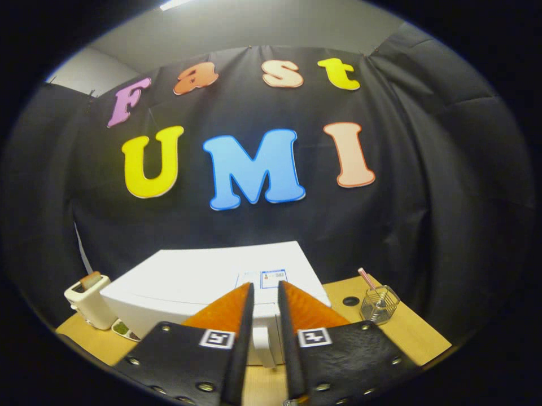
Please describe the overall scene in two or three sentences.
A two-fingered gripper with orange parts and black-and-white square markers extends towards a white, box-like object on a light wooden table. A white container stands to the left of the box, and a small holder with a pink item in it stands to the right. Behind the table, large colourful letters spelling "Fast UMI" are mounted on a black cloth backdrop.
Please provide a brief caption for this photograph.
Gripper before a white box and colourful lettering
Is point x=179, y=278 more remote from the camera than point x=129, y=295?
yes
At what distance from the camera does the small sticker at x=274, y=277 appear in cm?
28.4 centimetres
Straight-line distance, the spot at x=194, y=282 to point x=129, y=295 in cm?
12.9 centimetres
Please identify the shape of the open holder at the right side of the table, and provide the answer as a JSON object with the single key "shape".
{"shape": "hexagonal"}
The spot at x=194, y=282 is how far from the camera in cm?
27.5 centimetres
